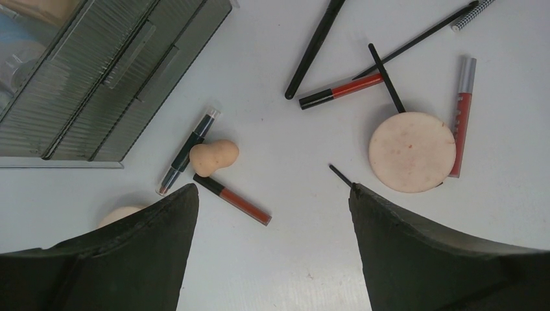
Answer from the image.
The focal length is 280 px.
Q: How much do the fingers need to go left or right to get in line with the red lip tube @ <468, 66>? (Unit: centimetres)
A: 21.4 cm to the right
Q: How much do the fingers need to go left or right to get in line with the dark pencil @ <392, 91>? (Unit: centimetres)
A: 13.0 cm to the right
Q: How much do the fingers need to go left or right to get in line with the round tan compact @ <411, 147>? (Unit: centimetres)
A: 14.5 cm to the right
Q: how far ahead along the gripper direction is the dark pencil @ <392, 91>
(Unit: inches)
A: 6.6 in
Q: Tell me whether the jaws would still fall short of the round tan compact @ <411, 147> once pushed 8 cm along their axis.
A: yep
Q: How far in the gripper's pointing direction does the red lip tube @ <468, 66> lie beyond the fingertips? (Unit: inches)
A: 7.4 in
